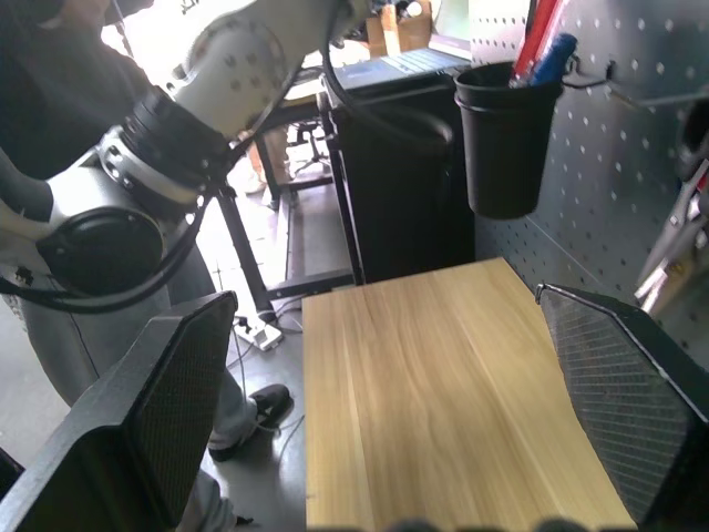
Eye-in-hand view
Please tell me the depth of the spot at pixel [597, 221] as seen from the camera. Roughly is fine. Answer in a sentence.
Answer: Relative to the camera, the spot at pixel [597, 221] sits at a depth of 38 cm.
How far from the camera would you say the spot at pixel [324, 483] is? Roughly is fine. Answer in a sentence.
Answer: As far as I can tell, the spot at pixel [324, 483] is 36 cm from the camera.
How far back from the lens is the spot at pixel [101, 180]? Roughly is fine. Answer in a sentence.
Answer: Seen from the camera, the spot at pixel [101, 180] lies at a depth of 26 cm.
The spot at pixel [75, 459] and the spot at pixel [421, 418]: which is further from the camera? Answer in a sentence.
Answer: Of the pair the spot at pixel [75, 459] and the spot at pixel [421, 418], the one farther out is the spot at pixel [421, 418].
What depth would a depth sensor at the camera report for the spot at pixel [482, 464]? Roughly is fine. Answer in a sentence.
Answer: Seen from the camera, the spot at pixel [482, 464] lies at a depth of 35 cm.
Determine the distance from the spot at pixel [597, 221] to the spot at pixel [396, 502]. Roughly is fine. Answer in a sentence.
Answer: The actual distance between the spot at pixel [597, 221] and the spot at pixel [396, 502] is close to 29 cm.
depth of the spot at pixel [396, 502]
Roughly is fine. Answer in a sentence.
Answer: The camera sees the spot at pixel [396, 502] at a depth of 34 cm.
